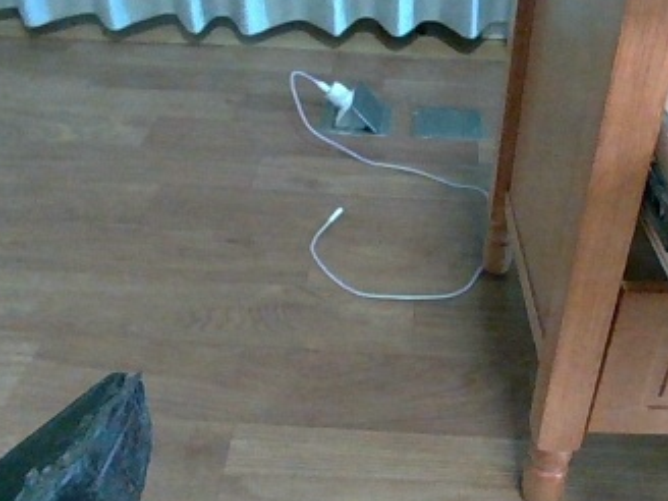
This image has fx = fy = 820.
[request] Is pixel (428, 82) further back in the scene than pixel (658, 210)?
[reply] yes
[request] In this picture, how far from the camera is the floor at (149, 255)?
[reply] 107.1 cm
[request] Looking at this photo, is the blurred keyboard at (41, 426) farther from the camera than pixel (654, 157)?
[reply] can't see any blurred keyboard
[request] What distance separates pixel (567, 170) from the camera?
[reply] 58.4 cm
